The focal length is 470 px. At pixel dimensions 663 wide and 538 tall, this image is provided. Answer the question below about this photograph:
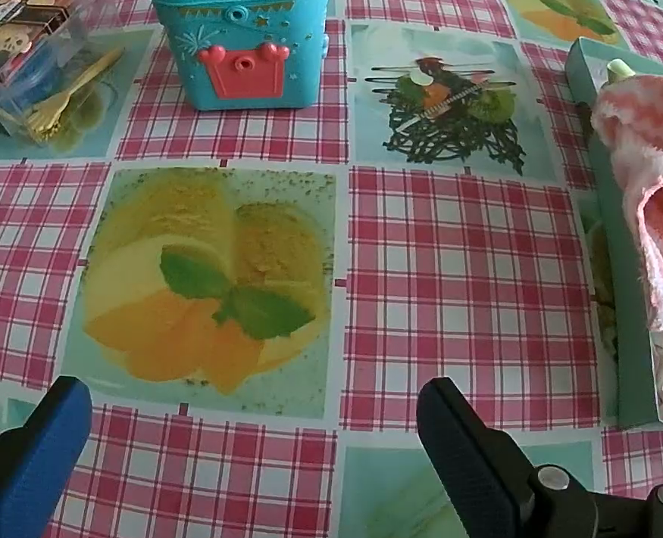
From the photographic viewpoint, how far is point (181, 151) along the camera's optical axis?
22.6cm

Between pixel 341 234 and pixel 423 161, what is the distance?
0.199ft

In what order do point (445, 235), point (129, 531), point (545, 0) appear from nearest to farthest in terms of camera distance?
point (129, 531) → point (445, 235) → point (545, 0)

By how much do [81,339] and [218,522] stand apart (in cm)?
9.9

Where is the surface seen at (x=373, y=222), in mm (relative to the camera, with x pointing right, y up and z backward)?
(20, 22, -215)

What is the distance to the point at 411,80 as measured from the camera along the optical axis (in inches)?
10.04

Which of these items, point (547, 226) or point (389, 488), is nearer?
point (389, 488)

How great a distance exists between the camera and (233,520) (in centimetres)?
15.6

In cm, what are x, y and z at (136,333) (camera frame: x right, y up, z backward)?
(-8.2, -2.8, -18.5)

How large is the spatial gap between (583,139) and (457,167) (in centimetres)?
9.6

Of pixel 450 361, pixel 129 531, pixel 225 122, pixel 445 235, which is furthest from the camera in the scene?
pixel 225 122

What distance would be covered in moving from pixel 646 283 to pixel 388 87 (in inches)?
6.79

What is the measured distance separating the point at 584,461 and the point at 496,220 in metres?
0.122

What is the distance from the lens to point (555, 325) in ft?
0.657

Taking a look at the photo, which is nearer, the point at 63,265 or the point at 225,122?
the point at 63,265

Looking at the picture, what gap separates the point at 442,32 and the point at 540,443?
0.252 meters

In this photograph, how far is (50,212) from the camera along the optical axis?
8.16 inches

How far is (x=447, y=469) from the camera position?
3.74 inches

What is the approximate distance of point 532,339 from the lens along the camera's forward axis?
7.75 inches

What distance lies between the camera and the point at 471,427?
0.294ft

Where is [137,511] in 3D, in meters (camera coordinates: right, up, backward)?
(-0.072, -0.096, -0.153)

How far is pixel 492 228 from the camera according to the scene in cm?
21.8

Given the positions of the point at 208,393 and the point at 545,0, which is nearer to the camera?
the point at 208,393
